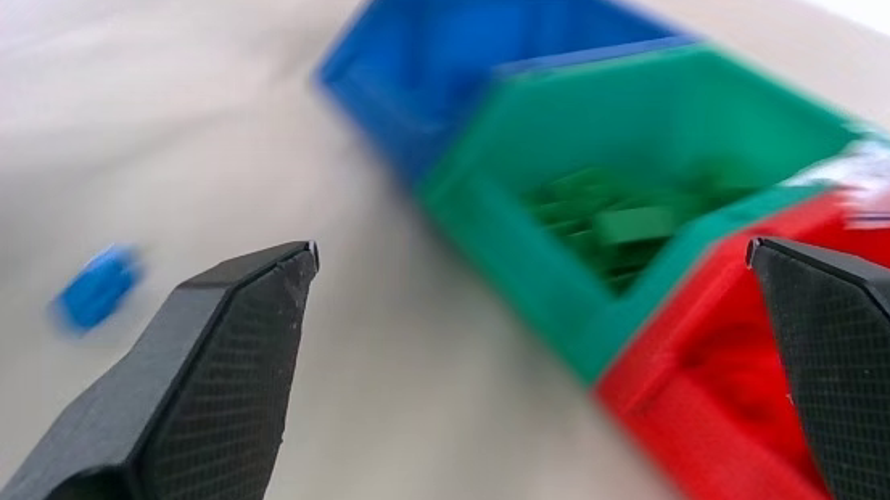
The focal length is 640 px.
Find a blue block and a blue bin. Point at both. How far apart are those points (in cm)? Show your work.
Blue block: pixel (105, 282), depth ≈ 23.7 cm
Blue bin: pixel (412, 66), depth ≈ 37.4 cm
Gap in the image plane ≈ 14.7 cm
Depth gap = 37.4 - 23.7 = 13.7 cm
Total distance = √(gap in the image plane² + depth gap²) = √(14.7² + 13.7²) = 20.1 cm
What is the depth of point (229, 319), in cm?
7.0
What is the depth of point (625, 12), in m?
0.38
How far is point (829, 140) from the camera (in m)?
0.30
